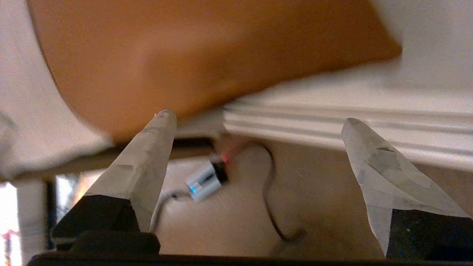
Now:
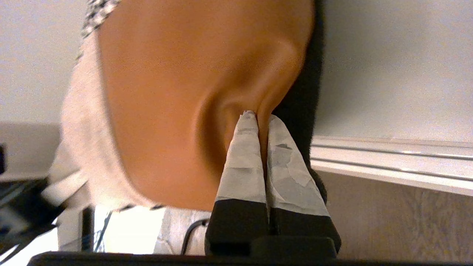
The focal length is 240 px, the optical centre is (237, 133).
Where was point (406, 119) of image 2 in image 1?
[374, 91]
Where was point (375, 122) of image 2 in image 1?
[345, 94]
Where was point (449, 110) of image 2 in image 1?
[414, 83]
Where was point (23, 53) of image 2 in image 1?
out of view
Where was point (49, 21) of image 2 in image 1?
out of view
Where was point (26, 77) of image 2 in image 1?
out of view
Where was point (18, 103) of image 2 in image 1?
out of view
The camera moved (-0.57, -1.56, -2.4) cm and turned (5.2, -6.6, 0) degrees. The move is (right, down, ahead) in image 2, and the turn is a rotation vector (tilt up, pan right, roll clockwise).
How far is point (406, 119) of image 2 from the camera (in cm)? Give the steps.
Same point in image 1: (374, 91)
Lens distortion: small
With the camera's turn undone = (374, 91) rotated by (-5.2, 6.6, 0) degrees = (411, 111)
Disparity in y = 111 − 119 = -8 px, too small to triangulate
Depth by eye ≈ 53.3 cm
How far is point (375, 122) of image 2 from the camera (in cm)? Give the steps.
Same point in image 1: (345, 94)
Lens distortion: small
With the camera's turn undone = (345, 94) rotated by (-5.2, 6.6, 0) degrees = (379, 114)
Disparity in y = 114 − 122 = -8 px, too small to triangulate
Depth by eye ≈ 58.1 cm
